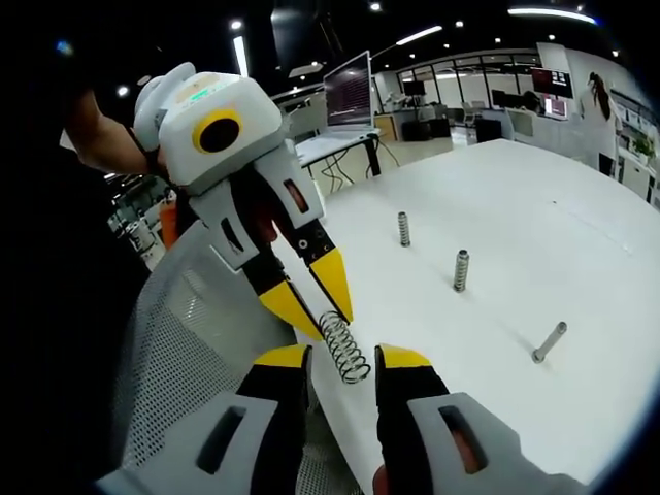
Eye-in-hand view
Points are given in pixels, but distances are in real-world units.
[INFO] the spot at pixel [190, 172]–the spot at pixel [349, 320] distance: 5.3 inches.
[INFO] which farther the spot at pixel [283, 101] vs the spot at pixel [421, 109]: The spot at pixel [283, 101].
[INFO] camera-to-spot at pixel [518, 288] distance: 8.2 inches.
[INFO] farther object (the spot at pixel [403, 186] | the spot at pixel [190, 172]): The spot at pixel [403, 186].
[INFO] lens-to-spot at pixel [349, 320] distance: 5.4 inches.
